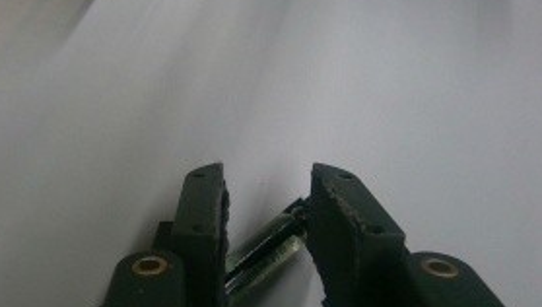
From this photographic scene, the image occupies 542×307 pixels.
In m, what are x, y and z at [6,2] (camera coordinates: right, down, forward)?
(-0.091, -0.052, 0.139)

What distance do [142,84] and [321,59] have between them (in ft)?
0.205

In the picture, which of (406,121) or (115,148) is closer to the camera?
(115,148)

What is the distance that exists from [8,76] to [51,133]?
0.025 metres

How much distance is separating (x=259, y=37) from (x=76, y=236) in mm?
90

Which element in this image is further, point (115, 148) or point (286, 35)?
point (286, 35)

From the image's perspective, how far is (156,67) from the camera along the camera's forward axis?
0.138 meters

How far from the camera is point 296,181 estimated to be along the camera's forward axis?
0.128 m

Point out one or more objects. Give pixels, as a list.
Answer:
- small clear-greenish tube [263, 253]

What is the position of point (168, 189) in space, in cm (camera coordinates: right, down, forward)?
(-3.0, 1.0, 11.9)

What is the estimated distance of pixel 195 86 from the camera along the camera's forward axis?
137 millimetres

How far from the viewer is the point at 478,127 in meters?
0.151

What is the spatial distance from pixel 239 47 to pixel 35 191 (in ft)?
0.265

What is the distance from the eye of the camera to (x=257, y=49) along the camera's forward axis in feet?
0.489

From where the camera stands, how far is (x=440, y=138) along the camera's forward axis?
0.145m

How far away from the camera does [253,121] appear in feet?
0.442

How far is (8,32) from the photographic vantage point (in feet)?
0.438

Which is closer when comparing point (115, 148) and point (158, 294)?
point (158, 294)
